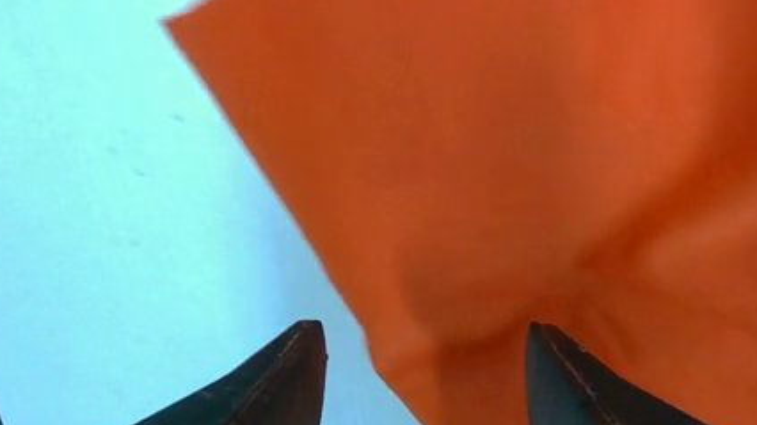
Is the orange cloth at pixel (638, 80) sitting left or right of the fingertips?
right
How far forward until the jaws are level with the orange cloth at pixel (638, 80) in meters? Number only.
0.069
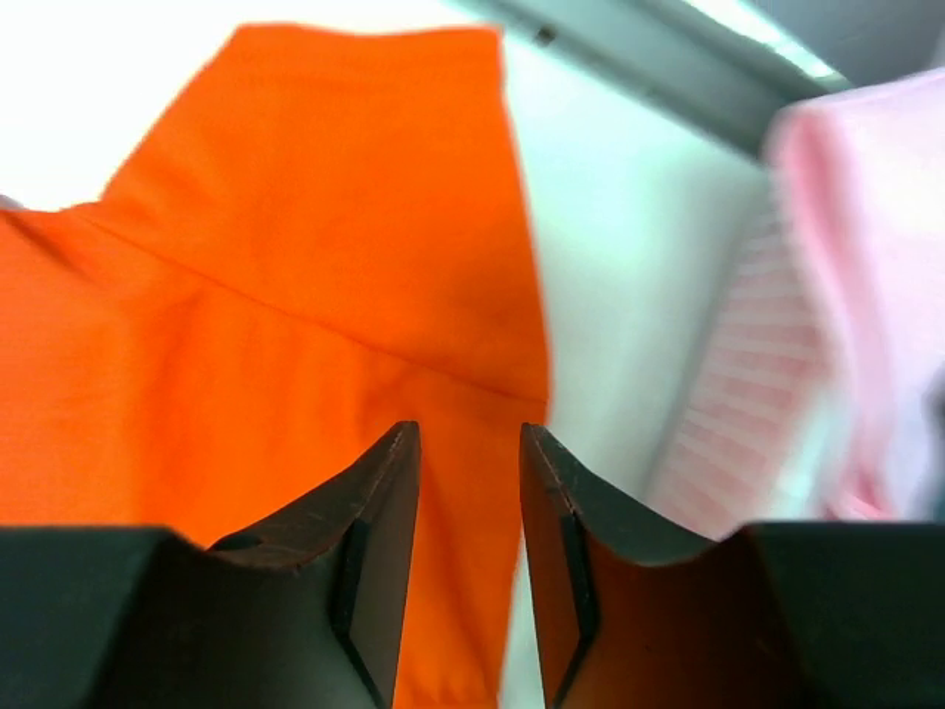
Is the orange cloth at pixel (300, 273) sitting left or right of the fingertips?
left
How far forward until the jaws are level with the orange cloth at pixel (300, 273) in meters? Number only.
0.074
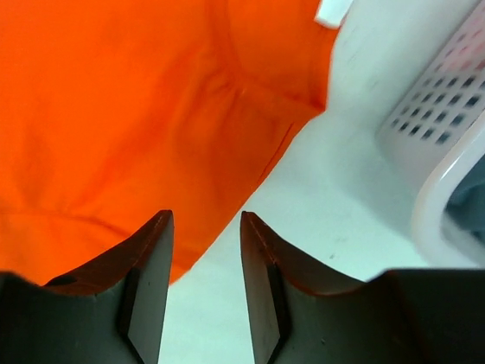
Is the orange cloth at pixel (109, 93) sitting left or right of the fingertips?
left
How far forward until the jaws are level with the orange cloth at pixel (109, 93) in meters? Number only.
0.089
